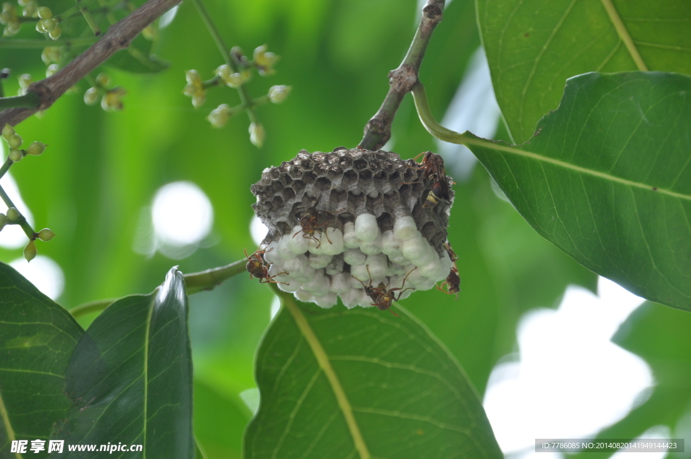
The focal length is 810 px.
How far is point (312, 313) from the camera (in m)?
0.224
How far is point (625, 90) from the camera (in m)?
0.168
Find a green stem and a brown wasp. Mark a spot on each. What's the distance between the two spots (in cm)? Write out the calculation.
Green stem: at (189, 283), depth: about 20.6 cm
Brown wasp: at (384, 292), depth: about 19.1 cm
Offset in the image plane: about 4.9 cm
Depth offset = 20.6 - 19.1 = 1.5 cm
Straight-line distance = sqrt(offset in the image plane^2 + depth offset^2) = sqrt(4.9^2 + 1.5^2) = 5.1 cm
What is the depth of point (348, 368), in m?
0.224
